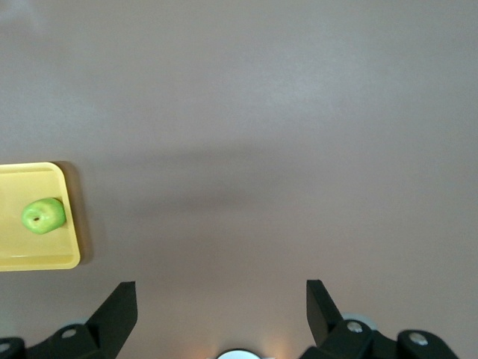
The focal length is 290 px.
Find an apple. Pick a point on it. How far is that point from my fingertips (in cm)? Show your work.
Where the fingertips would meet: pixel (221, 286), depth ≈ 16.4 cm
Apple: pixel (43, 216), depth ≈ 61.9 cm
Forward = object depth − fingertip depth = 61.9 − 16.4 = 45.5 cm
Right of the fingertips ≈ -41.5 cm
Down from the fingertips ≈ 1.8 cm
Straight-line distance = √(forward² + right² + down²) = √(45.5² + (-41.5)² + 1.8²) = 61.6 cm
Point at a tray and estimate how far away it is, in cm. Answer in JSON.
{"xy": [70, 224], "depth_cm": 66.4}
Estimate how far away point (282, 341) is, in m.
0.74
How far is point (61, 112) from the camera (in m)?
0.65
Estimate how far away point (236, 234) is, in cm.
68.3
